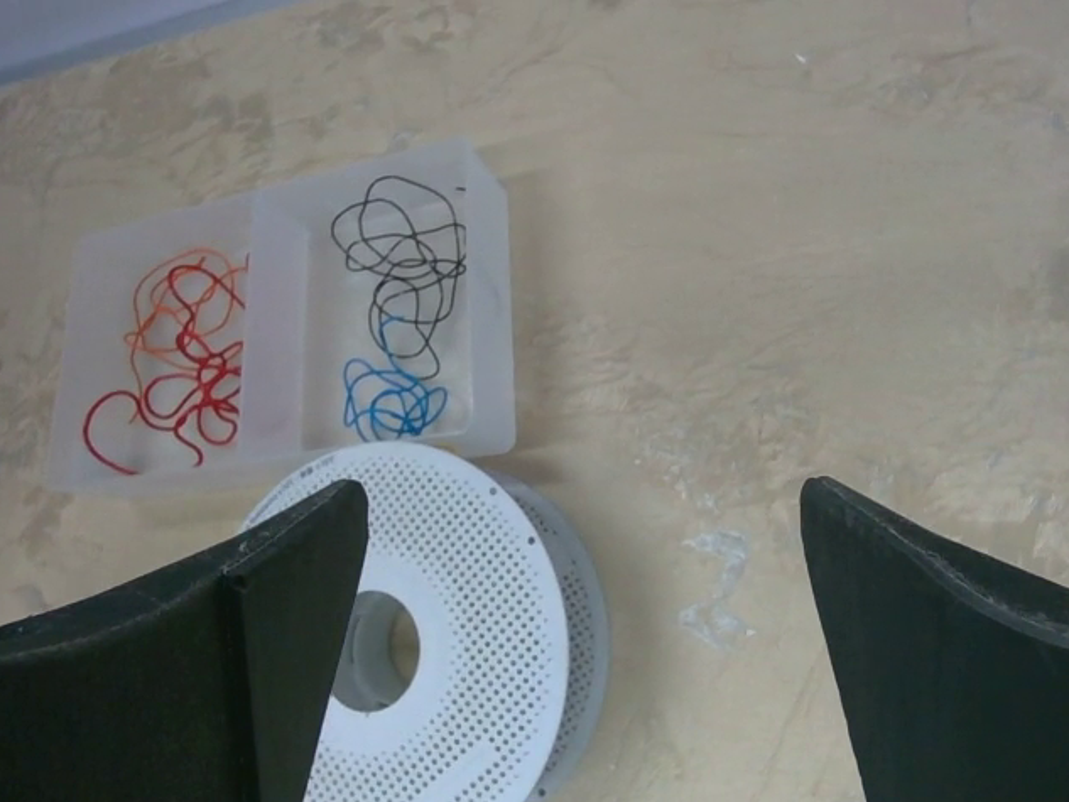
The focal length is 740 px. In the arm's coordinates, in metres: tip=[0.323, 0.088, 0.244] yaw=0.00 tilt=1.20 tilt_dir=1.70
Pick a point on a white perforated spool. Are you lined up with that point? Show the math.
White perforated spool: at (448, 750)
Where the gripper would land if lowered vertically: (731, 575)
Offset right in the image ≈ -0.118 m
Offset up in the image ≈ -0.077 m
Image right, in the arm's axes = (cos(yaw), sin(yaw)) = (cos(0.00), sin(0.00)) = (1.000, 0.000)
Image up, in the arm's axes = (-sin(yaw), cos(yaw)) = (0.000, 1.000)
Move = offset right · image right + offset up · image up = -0.118 · (1.000, 0.000) + (-0.077) · (0.000, 1.000) = (-0.118, -0.077) m
Target = tip + move = (0.323, 0.088) + (-0.118, -0.077) = (0.205, 0.011) m
Length of the move = √((-0.118)² + (-0.077)²) = 0.141 m
Lined up (within 0.02 m)? 0.141 ≥ 0.02, so no
